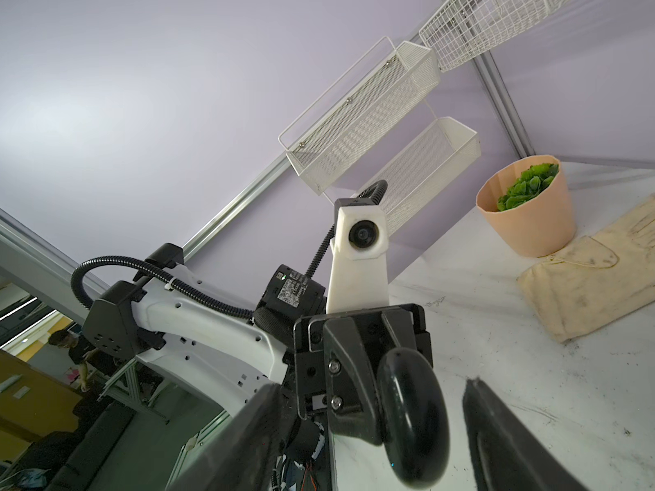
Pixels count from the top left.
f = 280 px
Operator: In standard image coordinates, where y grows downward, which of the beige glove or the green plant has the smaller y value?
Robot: The green plant.
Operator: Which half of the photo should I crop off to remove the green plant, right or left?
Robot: Right.
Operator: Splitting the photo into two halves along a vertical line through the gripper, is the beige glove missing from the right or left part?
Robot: Left.
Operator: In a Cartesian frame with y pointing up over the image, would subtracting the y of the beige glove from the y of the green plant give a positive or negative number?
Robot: Positive.
